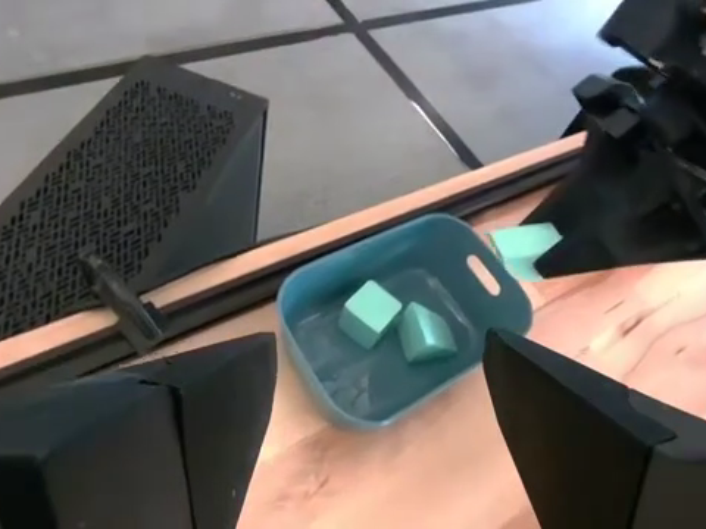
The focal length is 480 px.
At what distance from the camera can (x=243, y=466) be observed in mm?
81

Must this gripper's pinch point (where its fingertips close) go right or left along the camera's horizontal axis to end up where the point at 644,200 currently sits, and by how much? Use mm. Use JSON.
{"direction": "right", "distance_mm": 130}

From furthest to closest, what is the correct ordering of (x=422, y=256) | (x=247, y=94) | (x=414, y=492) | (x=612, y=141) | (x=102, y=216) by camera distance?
(x=247, y=94) → (x=102, y=216) → (x=422, y=256) → (x=414, y=492) → (x=612, y=141)

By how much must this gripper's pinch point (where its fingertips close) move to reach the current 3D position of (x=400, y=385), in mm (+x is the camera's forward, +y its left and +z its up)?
(219, -26, -63)

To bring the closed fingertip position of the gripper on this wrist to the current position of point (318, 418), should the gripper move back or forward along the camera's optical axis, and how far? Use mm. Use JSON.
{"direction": "forward", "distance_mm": 196}

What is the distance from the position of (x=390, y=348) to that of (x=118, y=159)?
23.13 inches

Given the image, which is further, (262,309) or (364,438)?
(262,309)

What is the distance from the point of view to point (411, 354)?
1.103 feet

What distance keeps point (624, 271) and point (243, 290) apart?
1.110 ft

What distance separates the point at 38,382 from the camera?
10.60 inches

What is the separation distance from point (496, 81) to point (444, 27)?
392 millimetres

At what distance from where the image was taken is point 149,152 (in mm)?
741

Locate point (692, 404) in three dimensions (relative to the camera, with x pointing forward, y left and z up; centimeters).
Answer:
(37.5, -26.3, -10.9)

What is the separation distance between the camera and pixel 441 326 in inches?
13.45

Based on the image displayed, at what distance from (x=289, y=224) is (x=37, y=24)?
1227 millimetres

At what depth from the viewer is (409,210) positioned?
1.334ft

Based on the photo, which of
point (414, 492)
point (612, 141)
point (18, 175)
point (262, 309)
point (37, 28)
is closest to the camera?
point (612, 141)

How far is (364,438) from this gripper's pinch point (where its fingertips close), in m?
0.217

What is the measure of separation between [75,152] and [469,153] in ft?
4.543

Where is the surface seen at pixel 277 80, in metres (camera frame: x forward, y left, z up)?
(1.762, 0.283, 0.685)

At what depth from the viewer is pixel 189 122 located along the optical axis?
792 mm

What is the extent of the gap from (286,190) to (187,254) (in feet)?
2.710

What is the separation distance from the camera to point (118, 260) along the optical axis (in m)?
0.629

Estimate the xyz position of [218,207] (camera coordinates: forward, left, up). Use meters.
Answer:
(0.764, 0.218, 0.091)

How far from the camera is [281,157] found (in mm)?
1563

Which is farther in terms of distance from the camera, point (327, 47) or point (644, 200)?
point (327, 47)

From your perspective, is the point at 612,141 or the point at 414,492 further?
the point at 414,492
